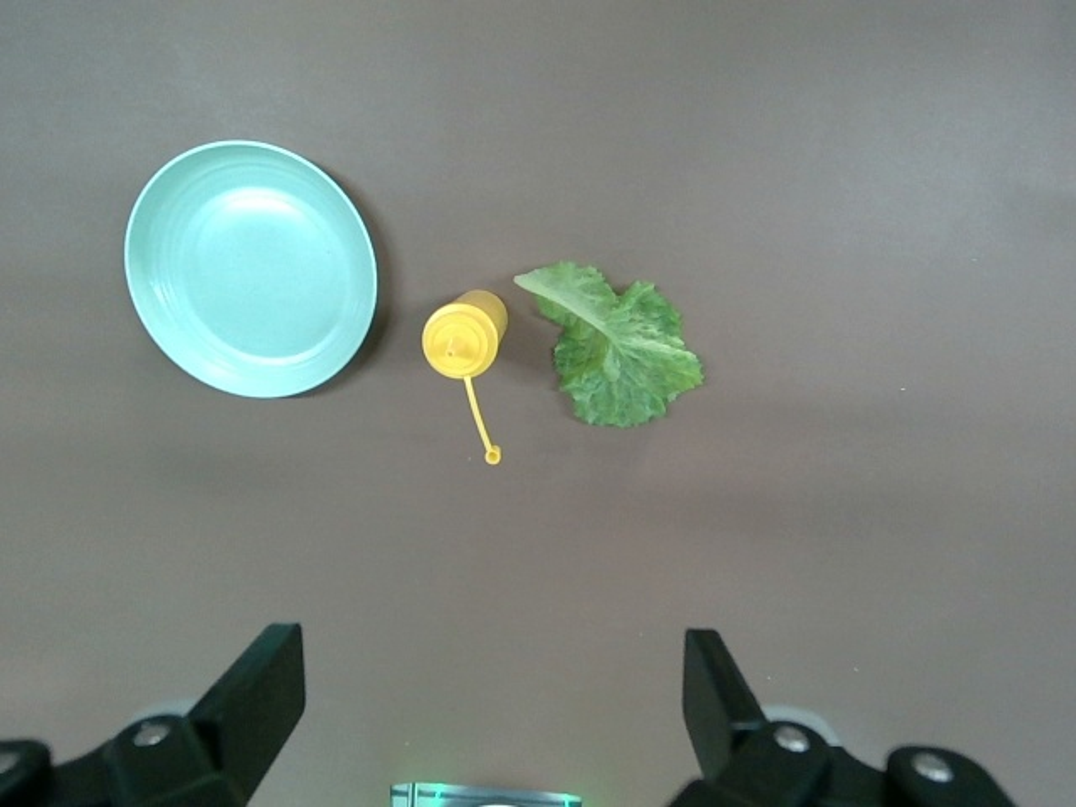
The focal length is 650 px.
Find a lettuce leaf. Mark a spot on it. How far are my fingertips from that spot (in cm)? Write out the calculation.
Where the fingertips would meet: at (499, 643), depth ≈ 16.4 cm
Lettuce leaf: at (622, 360), depth ≈ 53.4 cm
Ahead = object depth - fingertip depth = 53.4 - 16.4 = 37.0 cm
Right of the fingertips ≈ 7.7 cm
Down from the fingertips ≈ -9.7 cm
Total distance = sqrt(ahead^2 + right^2 + down^2) = sqrt(37.0^2 + 7.7^2 + (-9.7)^2) = 39.0 cm
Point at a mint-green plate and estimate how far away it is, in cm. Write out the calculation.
Position in the image: (253, 268)
Edges: (250, 142), (250, 395)
Apparent span = 395 - 142 = 253 px
Actual span ≈ 19.9 cm
Depth = focal length * actual span / apparent span = 650 * 19.9 / 253 = 51.1 cm
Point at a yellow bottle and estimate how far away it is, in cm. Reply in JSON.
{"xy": [464, 328], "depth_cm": 39.5}
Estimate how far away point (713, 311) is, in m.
0.541
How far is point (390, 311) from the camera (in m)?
0.543
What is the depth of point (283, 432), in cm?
57.0
